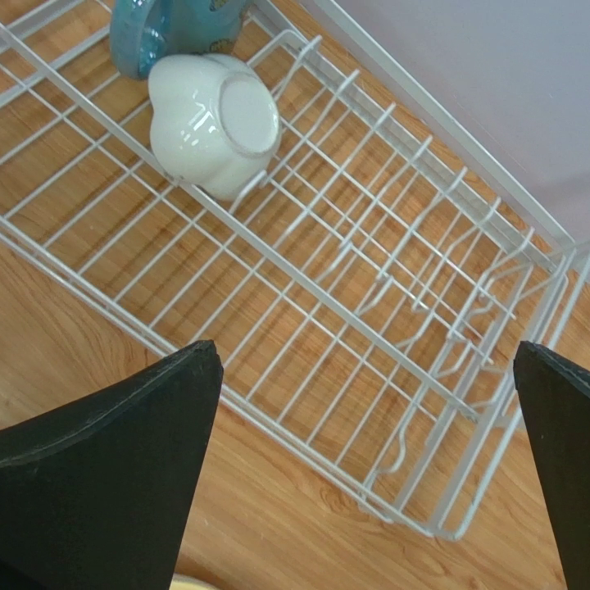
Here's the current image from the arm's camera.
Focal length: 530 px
**answer left or right: which way must the blue mug move to be horizontally centred in the image?**
right

**is the white rounded small bowl located at (216,115) less than 5 cm across
True or false?**
False

